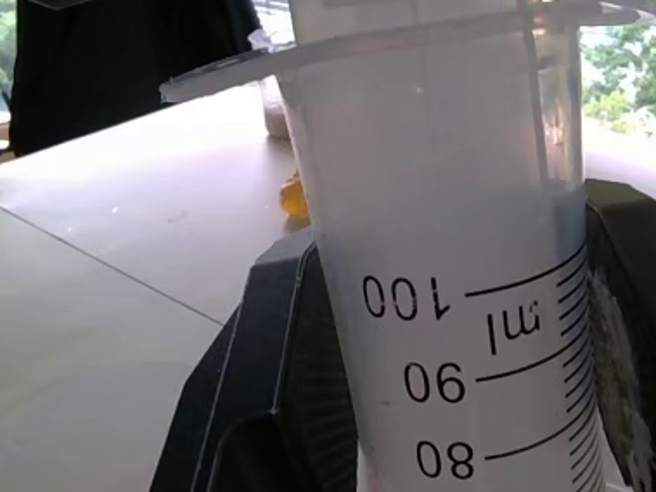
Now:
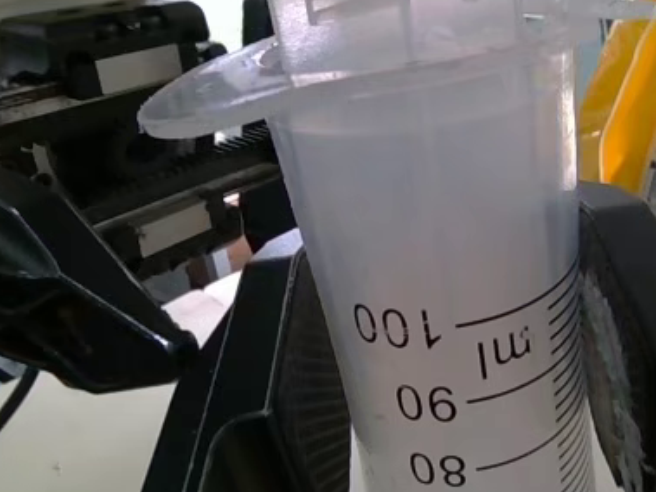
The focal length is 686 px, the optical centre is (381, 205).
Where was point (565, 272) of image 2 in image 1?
on the gripper
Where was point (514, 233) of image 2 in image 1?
moved
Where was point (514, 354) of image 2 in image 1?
moved
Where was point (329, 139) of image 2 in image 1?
moved
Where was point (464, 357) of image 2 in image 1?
moved
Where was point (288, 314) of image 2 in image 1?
on the gripper
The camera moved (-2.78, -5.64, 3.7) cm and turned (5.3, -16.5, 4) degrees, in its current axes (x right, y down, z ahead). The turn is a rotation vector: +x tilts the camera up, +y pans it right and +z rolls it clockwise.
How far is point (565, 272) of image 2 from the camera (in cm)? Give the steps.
In image 1: it moves with the camera, so can't triangulate
Depth by eye ≈ 7.9 cm
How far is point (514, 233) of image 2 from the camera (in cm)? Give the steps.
In image 1: it moved, so can't triangulate
Depth by eye ≈ 7.2 cm
